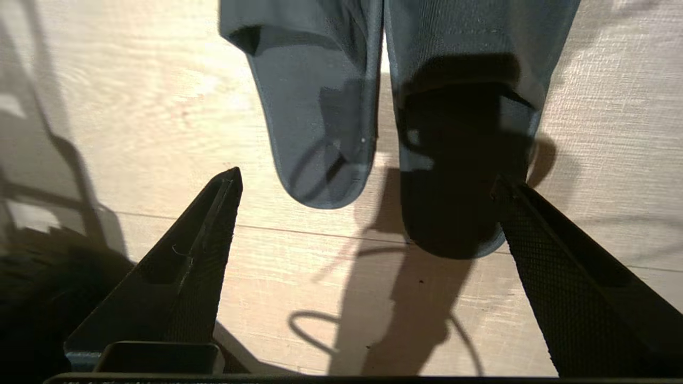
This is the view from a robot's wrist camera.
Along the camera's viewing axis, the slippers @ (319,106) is 0.240 meters out.
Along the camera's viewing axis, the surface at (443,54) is 0.167 meters out.
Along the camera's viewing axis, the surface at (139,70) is 0.273 meters out.
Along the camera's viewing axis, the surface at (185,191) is 0.324 meters out.
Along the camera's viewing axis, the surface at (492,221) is 0.255 meters out.
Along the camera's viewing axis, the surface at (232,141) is 0.289 meters out.
